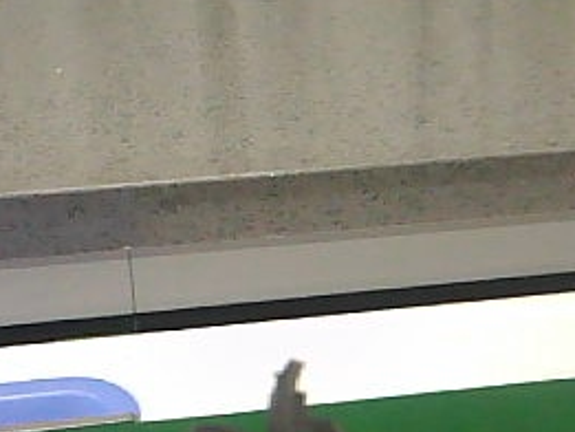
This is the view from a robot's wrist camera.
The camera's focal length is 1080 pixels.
If you stretched a string from the surface at (360, 333) straight to the surface at (512, 320), how long would it be?
(A) 3.5 in
(B) 1.6 in
(C) 0.7 in
(D) 0.3 in
(A)
depth of the surface at (150, 276)
(A) 23.8 in
(B) 52.3 in
(C) 252.7 in
(D) 114.9 in
(A)
Give me the range from the camera to the surface at (417, 331).
(A) 24.0 in
(B) 11.5 in
(C) 16.6 in
(D) 7.9 in
(A)
quick check: the surface at (117, 360) or the surface at (95, 71) closer to cam?
(A) the surface at (95, 71)
(B) the surface at (117, 360)
(B)
What's the camera depth reading for the surface at (512, 320)?
(A) 100.9 in
(B) 205.1 in
(C) 24.4 in
(D) 49.6 in
(C)
How far is the surface at (139, 192) from where the picture was taken?
(A) 3.6 in
(B) 6.6 in
(C) 22.5 in
(D) 12.2 in
(C)
